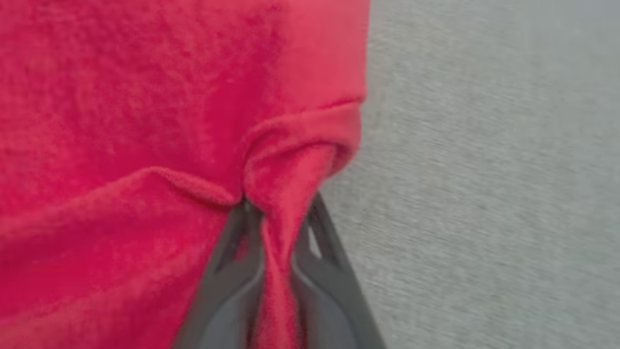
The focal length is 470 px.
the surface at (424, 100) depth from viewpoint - 7.6 inches
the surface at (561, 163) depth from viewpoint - 7.5 inches
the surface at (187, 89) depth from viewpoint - 4.3 inches
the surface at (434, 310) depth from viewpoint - 5.9 inches
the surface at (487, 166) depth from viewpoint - 7.2 inches
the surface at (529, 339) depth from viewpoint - 6.0 inches
